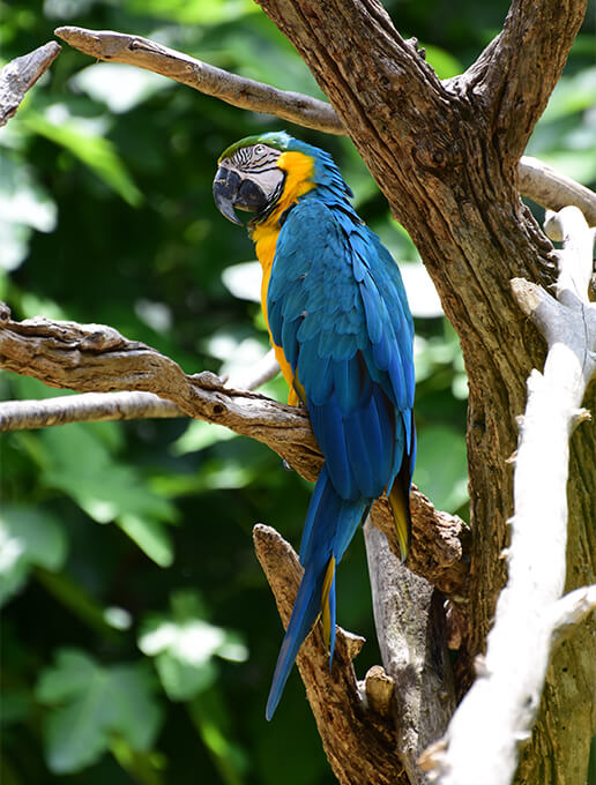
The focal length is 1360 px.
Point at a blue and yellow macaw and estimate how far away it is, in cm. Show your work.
Location: (329, 354)
Endpoints: (302, 142), (329, 655)
Apparent size = √((329 - 302)² + (655 - 142)²) = 514 px
Real size ≈ 69.0 cm
Distance = focal length × real size / apparent size = 1360 × 69.0 / 514 = 182.6 cm
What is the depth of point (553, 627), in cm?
119.9
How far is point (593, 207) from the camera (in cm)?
204.2
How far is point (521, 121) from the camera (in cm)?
169.7
